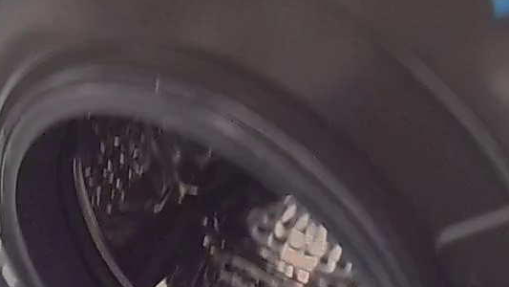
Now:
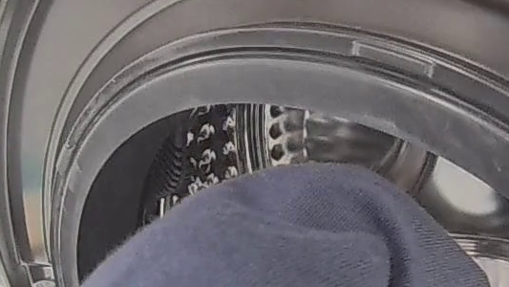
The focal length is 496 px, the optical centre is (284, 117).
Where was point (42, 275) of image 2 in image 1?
out of view
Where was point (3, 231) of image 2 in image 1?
out of view
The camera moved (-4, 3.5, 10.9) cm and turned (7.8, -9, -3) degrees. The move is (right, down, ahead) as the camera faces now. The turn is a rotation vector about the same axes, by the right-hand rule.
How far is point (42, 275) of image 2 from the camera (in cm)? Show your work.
Same point in image 1: out of view, so can't triangulate
Depth ~ 28.6 cm
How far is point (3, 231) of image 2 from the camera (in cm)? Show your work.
Same point in image 1: out of view, so can't triangulate
Depth ~ 29.4 cm
